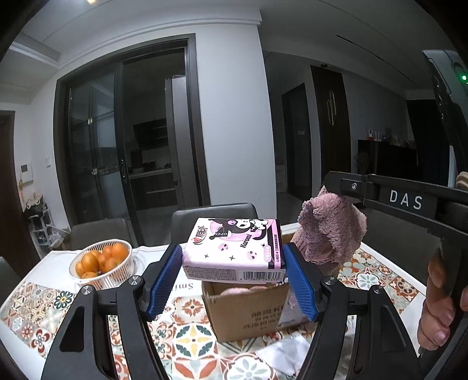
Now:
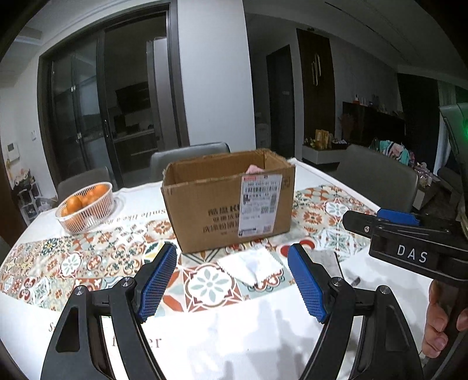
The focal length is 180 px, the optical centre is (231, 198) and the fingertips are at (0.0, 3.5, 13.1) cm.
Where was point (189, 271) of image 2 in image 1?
[227, 361]
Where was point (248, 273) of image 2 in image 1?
[287, 364]
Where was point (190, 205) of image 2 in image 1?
[234, 310]
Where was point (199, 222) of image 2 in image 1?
[241, 322]
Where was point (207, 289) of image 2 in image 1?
[247, 378]
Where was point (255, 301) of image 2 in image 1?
out of view
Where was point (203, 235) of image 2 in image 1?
[242, 330]
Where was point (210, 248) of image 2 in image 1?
[246, 337]
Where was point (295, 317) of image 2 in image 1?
out of view
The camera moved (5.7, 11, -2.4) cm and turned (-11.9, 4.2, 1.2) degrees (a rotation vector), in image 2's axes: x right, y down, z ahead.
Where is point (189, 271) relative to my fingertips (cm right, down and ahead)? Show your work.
In image 1: (227, 361)
Lens distortion: too large to triangulate
Estimated depth ≈ 30.9 cm
Right of the camera ≈ -7.8 cm
Down from the camera ≈ 13.5 cm
From the fingertips = (right, down, depth) - fingertips = (-7.8, 13.5, 30.9) - (0.0, 3.5, 13.1) = (-7.8, 10.0, 17.8) cm
Between the fingers? no
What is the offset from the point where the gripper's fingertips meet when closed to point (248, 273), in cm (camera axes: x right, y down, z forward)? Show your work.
In image 1: (287, 364)
Lens distortion: too large to triangulate
Estimated depth ≈ 28.4 cm
Right of the camera ≈ 2.9 cm
Down from the camera ≈ 12.6 cm
From the fingertips = (right, down, depth) - fingertips = (2.9, 12.6, 28.4) - (0.0, 3.5, 13.1) = (2.9, 9.1, 15.3) cm
Between the fingers? no
